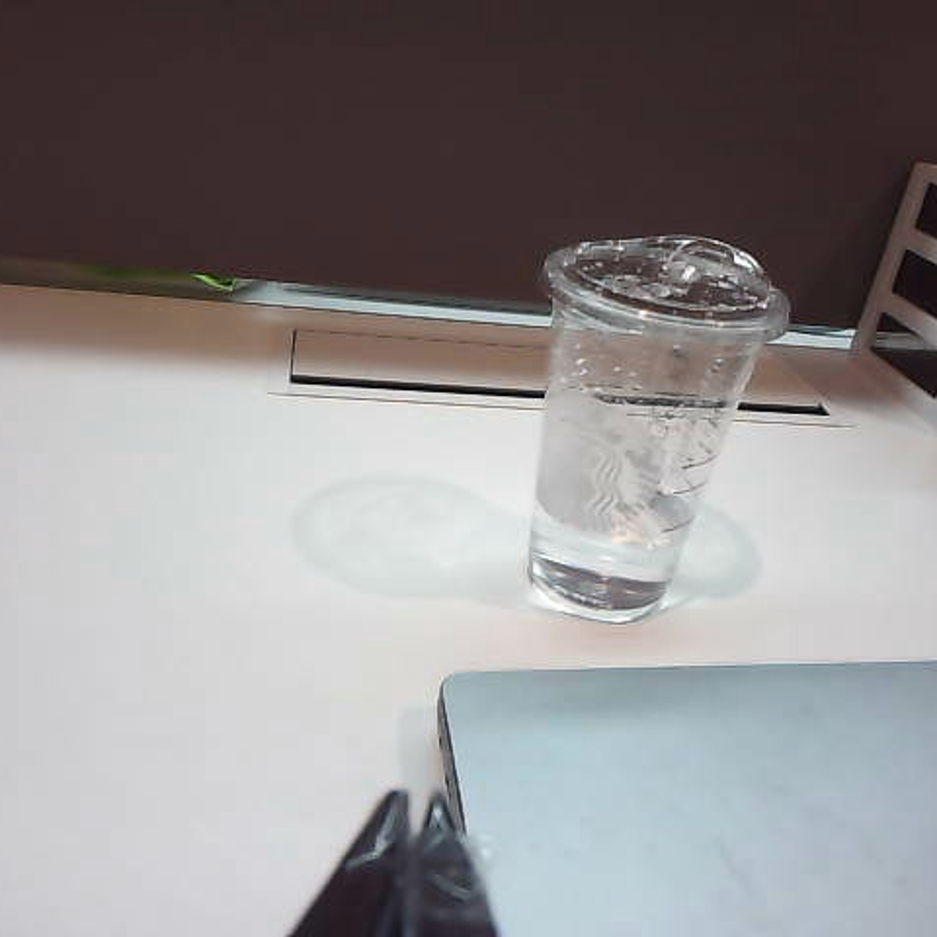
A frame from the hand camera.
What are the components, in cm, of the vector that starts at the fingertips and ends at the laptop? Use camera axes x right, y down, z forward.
(9.9, 6.5, 19.2)

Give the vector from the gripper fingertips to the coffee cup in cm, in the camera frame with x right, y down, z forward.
(6.3, -4.6, 24.4)

